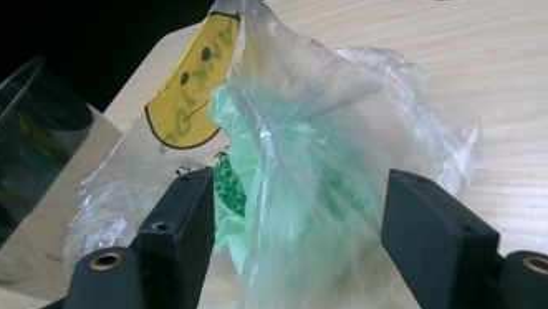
Q: In this picture, how far from the camera is the surface at 103,121 in cm? Answer in a sentence.
A: The depth is 28.0 cm.
Q: In this picture, how far from the camera is the surface at 449,144 in cm? Answer in a sentence.
A: The depth is 19.0 cm.
Q: In this picture, how far from the camera is the surface at 512,180 in cm? Answer in a sentence.
A: The depth is 18.7 cm.
Q: In this picture, how far from the camera is the surface at 211,106 in cm? Answer in a sentence.
A: The depth is 20.3 cm.
Q: In this picture, how far from the camera is the surface at 141,258 in cm? Answer in a sentence.
A: The depth is 6.9 cm.
Q: In this picture, how far from the camera is the surface at 146,232 in cm? Answer in a sentence.
A: The depth is 7.0 cm.
